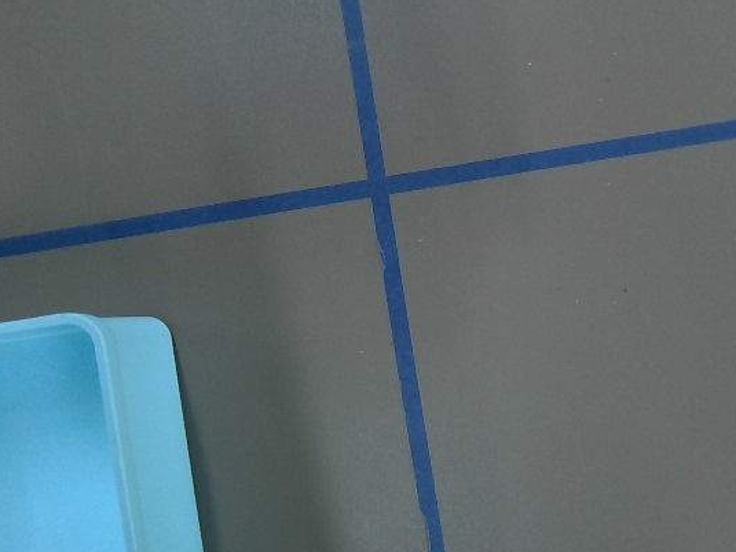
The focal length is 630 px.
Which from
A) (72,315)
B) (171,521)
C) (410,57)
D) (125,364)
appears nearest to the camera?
(72,315)

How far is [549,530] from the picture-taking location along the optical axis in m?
0.36

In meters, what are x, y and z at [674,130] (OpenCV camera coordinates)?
(0.172, -0.082, 0.350)

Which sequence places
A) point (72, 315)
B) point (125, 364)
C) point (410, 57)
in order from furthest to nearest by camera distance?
point (410, 57)
point (125, 364)
point (72, 315)

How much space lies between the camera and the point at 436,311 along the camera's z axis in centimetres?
35.5

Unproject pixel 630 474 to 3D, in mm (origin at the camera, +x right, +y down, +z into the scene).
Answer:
(149, 112, 355)

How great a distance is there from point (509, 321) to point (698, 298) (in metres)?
0.11

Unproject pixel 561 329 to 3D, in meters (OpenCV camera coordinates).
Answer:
(0.109, 0.030, 0.354)

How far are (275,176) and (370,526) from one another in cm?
20.4

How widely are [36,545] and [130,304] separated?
145 millimetres

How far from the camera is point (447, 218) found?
13.95 inches

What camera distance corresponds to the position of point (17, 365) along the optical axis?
35.9cm

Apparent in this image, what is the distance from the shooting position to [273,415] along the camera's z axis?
359 millimetres

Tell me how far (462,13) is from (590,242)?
0.481 feet

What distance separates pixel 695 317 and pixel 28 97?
393 millimetres

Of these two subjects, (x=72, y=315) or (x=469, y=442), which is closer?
(x=72, y=315)

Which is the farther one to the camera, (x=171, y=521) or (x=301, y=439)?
(x=301, y=439)

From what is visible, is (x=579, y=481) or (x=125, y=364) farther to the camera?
(x=579, y=481)

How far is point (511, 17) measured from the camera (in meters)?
0.35

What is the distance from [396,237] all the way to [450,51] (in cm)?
10.7

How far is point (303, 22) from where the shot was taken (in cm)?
35.4

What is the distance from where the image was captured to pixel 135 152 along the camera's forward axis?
1.173 ft

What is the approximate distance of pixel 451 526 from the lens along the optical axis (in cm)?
35.8
